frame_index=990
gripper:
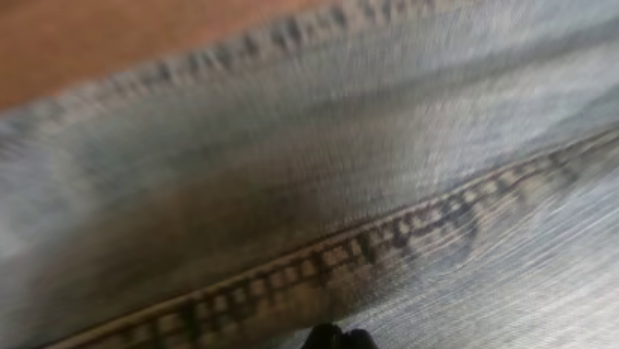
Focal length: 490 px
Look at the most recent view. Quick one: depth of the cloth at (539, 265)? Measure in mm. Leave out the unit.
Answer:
139
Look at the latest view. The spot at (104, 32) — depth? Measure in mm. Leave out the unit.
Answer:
137
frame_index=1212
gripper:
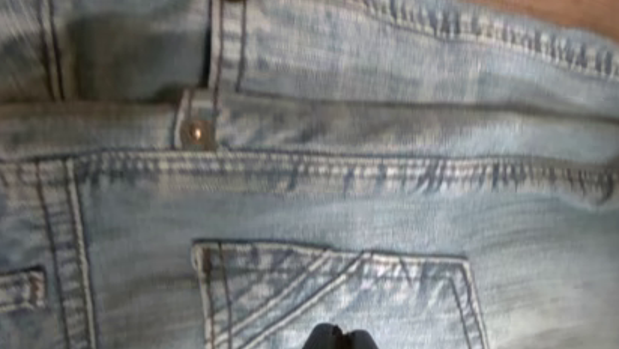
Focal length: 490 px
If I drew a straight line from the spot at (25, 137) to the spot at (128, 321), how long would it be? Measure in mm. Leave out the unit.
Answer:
71
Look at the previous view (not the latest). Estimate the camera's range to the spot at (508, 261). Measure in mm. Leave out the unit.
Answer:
139
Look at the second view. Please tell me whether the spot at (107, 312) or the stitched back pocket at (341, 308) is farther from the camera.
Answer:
stitched back pocket at (341, 308)
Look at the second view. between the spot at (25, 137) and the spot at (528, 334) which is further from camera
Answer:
spot at (528, 334)
